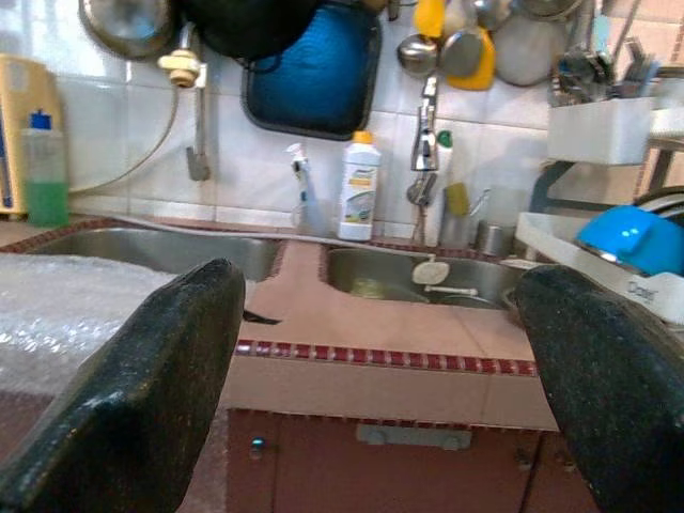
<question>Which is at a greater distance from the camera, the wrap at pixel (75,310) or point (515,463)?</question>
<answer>point (515,463)</answer>
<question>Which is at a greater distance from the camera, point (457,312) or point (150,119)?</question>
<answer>point (150,119)</answer>
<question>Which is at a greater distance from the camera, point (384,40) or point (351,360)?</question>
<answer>point (384,40)</answer>
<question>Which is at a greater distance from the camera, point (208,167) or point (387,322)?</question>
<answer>point (208,167)</answer>
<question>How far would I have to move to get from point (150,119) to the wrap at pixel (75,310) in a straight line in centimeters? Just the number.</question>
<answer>59.0</answer>
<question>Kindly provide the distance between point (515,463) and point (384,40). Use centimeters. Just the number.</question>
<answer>78.9</answer>
